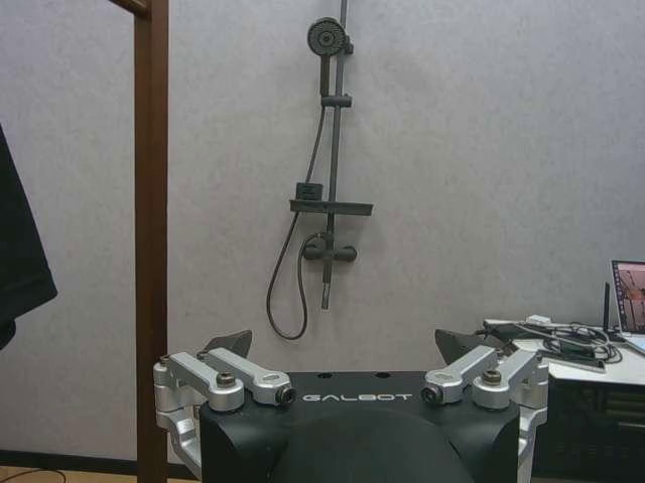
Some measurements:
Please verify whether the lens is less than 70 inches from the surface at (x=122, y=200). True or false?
true
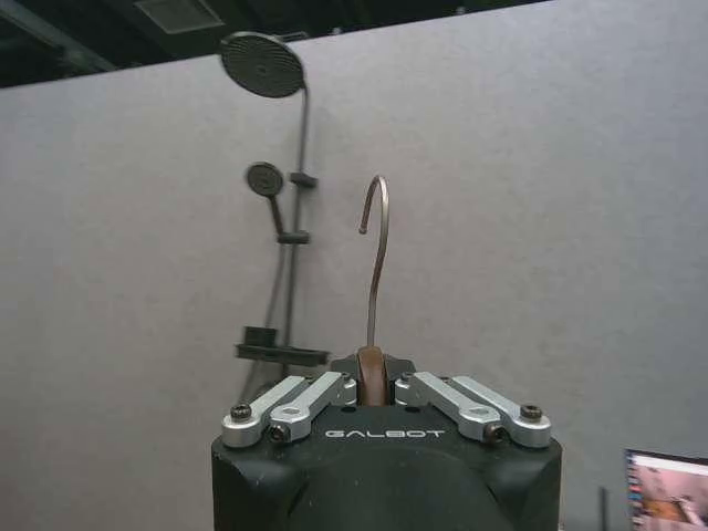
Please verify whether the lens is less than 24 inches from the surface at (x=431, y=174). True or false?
false
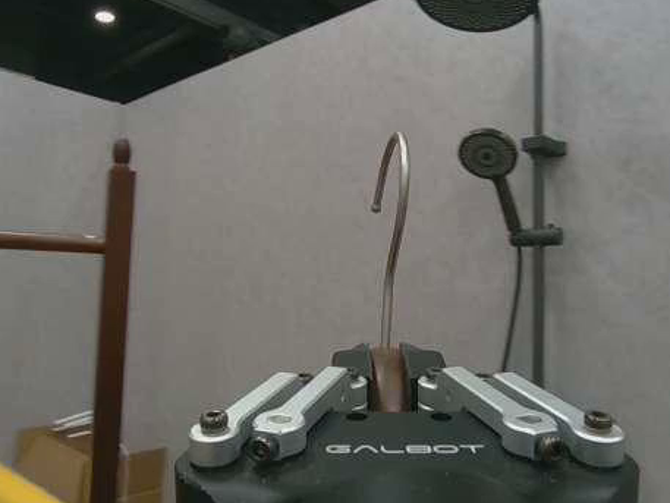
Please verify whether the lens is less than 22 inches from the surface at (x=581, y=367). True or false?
false
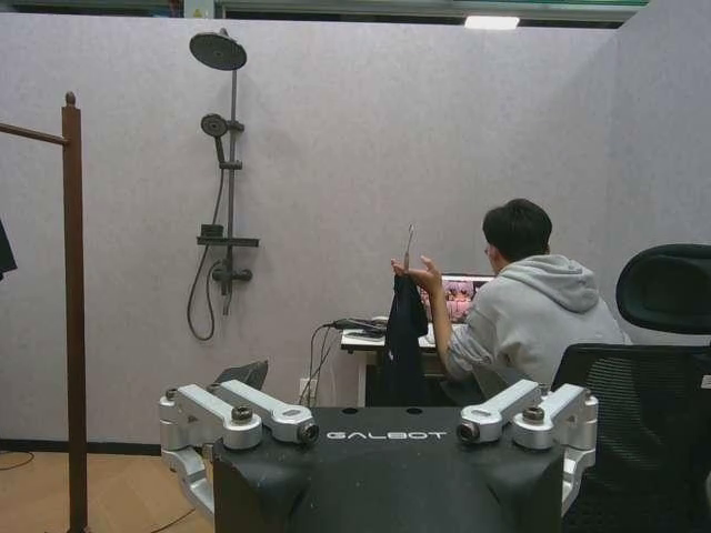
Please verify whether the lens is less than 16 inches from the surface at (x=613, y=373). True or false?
false
